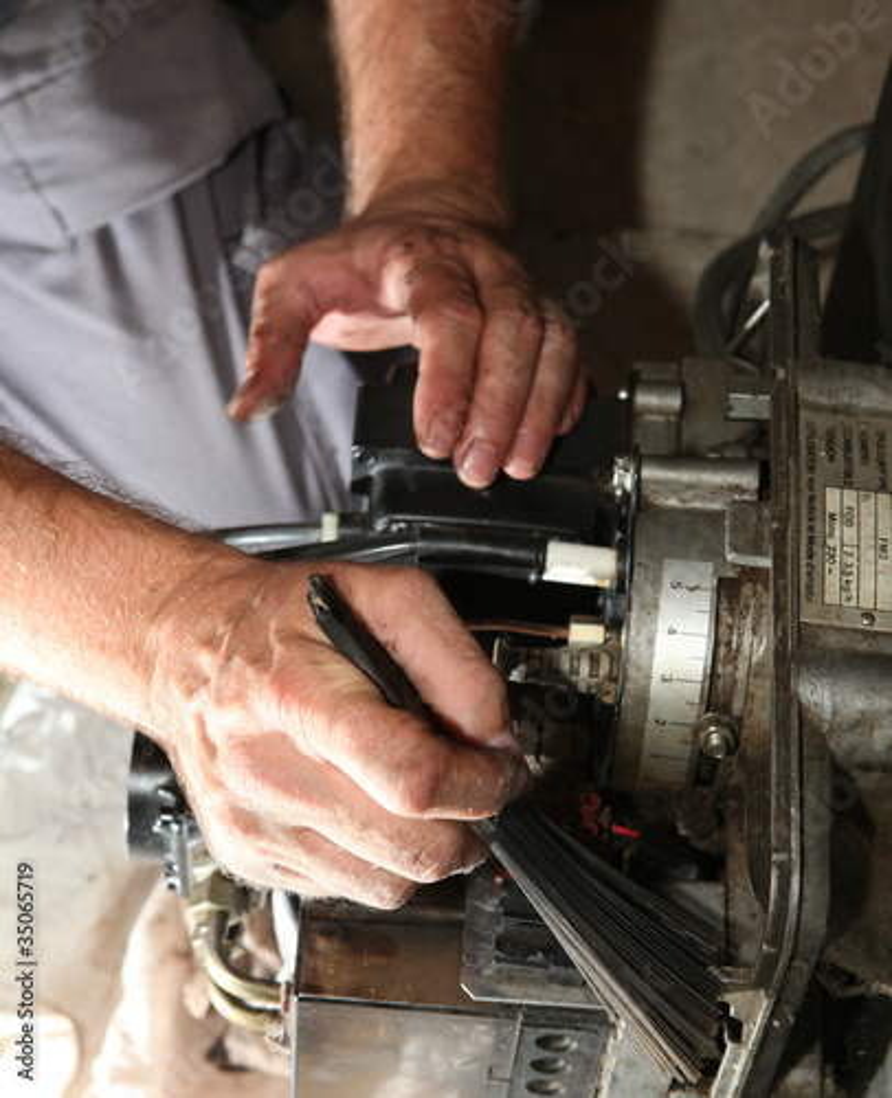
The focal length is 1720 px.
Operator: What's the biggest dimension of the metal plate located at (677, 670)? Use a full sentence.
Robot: Lengthwise, the metal plate located at (677, 670) comes in at around 7.5 cm.
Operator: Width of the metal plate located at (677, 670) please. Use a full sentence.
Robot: The breadth of the metal plate located at (677, 670) is about 1.8 cm.
